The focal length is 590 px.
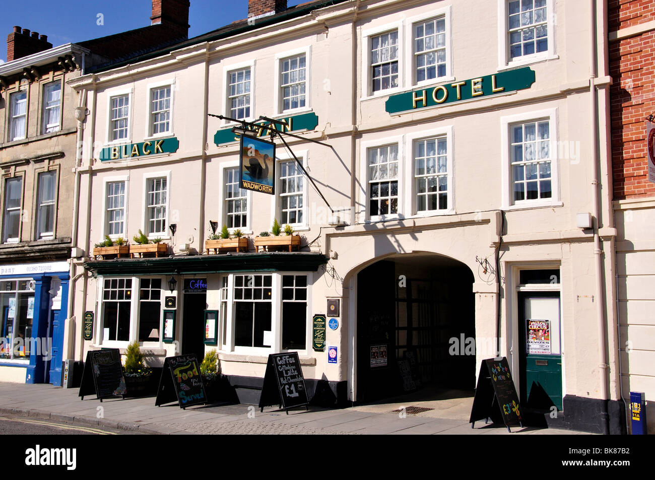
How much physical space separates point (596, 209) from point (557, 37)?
3538mm

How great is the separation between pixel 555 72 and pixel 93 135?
14055 mm

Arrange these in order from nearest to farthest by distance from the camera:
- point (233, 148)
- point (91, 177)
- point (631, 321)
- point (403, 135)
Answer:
point (631, 321)
point (403, 135)
point (233, 148)
point (91, 177)

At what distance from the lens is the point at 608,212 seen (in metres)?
10.6

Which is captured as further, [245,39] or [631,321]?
[245,39]

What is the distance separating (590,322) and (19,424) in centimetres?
1130

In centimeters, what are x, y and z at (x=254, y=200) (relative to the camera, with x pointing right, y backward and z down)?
(-190, -1545, -104)

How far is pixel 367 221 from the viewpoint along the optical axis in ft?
45.1

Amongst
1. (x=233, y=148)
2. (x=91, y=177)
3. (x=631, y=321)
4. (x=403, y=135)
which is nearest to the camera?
(x=631, y=321)

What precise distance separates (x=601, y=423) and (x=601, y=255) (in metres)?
2.90

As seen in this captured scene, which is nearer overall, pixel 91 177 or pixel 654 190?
pixel 654 190

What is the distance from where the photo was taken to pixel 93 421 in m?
12.4

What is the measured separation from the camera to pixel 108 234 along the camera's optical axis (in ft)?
59.5

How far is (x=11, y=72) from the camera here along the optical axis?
2102 centimetres

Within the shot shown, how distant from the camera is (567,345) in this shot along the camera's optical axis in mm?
10805

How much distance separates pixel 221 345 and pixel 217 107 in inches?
256

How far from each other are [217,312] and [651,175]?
1038 cm

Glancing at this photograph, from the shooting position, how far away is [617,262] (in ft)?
34.7

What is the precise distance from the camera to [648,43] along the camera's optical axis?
1073 centimetres

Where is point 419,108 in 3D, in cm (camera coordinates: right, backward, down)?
(206, -1321, -293)

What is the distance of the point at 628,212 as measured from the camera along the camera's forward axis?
1053 centimetres

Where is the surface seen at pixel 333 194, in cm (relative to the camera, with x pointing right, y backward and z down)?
(14, -1419, -110)

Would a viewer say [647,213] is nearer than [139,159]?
Yes
